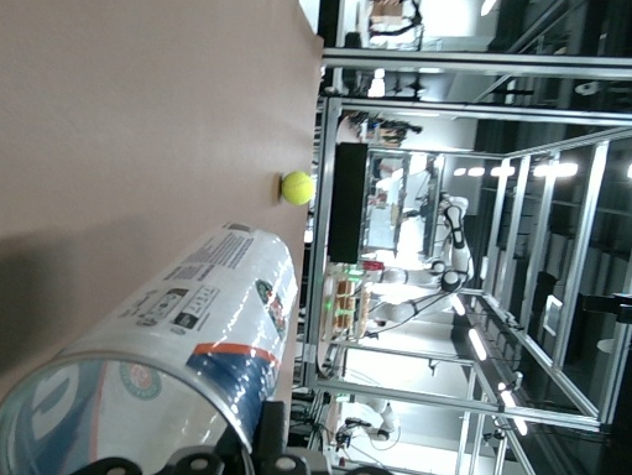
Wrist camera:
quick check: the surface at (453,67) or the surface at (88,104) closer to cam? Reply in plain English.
the surface at (88,104)
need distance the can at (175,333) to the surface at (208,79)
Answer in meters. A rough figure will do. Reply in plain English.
My estimate is 0.44 m.
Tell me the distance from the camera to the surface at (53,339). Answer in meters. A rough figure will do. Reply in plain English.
Roughly 0.30 m from the viewpoint.
